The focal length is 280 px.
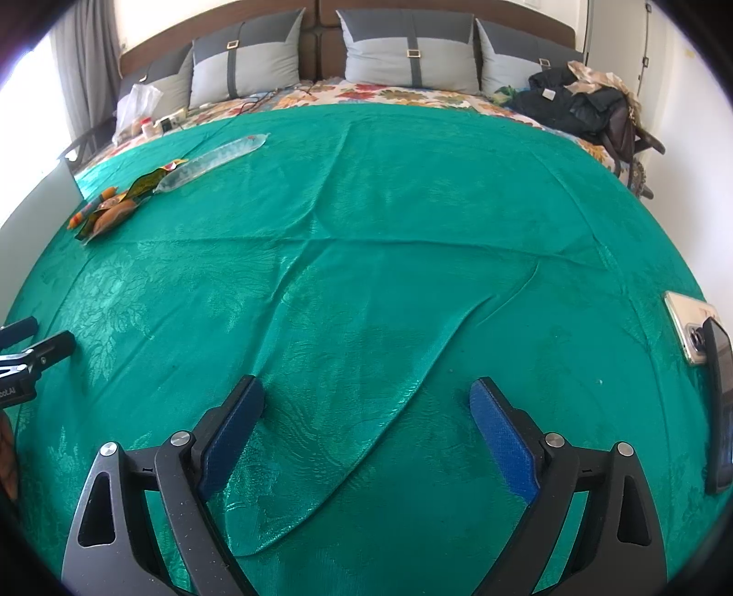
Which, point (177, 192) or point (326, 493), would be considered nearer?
point (326, 493)

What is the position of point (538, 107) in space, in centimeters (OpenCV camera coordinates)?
(62.0, -69.8, 67.3)

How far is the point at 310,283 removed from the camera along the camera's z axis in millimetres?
153

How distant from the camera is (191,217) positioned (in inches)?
7.93

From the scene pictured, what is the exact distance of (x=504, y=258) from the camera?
163 millimetres

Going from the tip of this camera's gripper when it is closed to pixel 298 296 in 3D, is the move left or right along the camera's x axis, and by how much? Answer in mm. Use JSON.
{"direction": "left", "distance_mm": 35}

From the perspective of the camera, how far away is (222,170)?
0.253 metres

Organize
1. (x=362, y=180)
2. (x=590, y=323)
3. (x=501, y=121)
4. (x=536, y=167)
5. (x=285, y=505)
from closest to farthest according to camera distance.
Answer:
(x=285, y=505)
(x=590, y=323)
(x=362, y=180)
(x=536, y=167)
(x=501, y=121)

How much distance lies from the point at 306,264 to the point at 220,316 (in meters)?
0.057

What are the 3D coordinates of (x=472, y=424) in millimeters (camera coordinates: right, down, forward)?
(46, 50, 106)

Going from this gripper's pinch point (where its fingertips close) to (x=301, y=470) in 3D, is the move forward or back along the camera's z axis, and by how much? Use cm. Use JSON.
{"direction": "back", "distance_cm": 3.3}

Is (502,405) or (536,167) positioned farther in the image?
(536,167)

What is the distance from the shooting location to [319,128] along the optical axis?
0.314 meters

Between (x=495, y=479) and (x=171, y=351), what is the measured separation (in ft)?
0.553

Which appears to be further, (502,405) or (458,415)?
(458,415)

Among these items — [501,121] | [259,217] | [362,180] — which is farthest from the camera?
[501,121]

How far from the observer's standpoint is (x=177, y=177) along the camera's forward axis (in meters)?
0.236

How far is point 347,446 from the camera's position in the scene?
10.2 centimetres

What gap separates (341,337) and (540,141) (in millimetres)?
442

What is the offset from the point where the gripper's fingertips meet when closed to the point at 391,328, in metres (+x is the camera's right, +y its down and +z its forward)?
(0.012, -0.025, 0.005)

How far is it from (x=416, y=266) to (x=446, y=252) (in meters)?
0.024

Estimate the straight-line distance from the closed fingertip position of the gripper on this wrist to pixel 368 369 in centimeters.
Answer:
1.1

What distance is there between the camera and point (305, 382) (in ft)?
0.389

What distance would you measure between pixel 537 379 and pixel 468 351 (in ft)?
0.127

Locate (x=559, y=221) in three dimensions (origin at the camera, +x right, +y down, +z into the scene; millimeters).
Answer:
(168, -71, 192)

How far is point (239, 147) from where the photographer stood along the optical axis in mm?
266

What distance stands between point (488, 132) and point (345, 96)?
0.620 meters
